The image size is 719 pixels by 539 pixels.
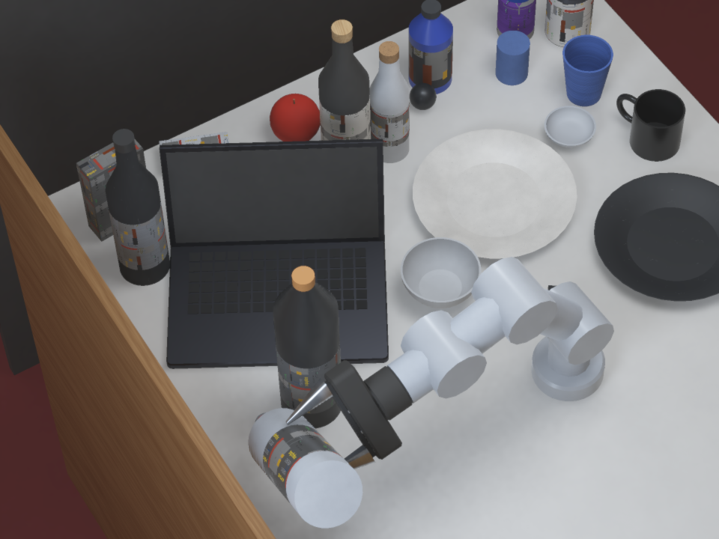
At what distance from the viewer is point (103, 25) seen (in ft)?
11.520

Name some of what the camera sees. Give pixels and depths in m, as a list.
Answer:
- ball (422, 96): 3.377 m

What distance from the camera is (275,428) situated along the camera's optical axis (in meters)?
2.826

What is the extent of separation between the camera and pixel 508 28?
3.454 metres

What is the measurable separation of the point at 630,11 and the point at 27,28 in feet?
5.280

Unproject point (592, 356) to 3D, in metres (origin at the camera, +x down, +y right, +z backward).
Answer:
(0.122, 0.325, -3.025)

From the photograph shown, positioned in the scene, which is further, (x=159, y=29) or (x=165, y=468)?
(x=159, y=29)

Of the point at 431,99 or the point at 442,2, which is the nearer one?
the point at 431,99

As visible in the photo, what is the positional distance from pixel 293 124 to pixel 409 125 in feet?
0.579

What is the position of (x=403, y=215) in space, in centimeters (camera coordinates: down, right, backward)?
(-8.1, 6.6, -328.8)

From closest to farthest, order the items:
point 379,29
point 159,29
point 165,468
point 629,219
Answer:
point 165,468
point 629,219
point 159,29
point 379,29

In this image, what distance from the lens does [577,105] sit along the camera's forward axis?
3.409 m

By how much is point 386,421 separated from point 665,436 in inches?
17.80

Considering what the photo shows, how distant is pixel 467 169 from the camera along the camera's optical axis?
333.3 cm

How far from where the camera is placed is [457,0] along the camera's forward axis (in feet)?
13.067

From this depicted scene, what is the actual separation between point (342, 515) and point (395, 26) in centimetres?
145.2

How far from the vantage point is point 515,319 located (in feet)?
9.251

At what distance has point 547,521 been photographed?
297.4cm
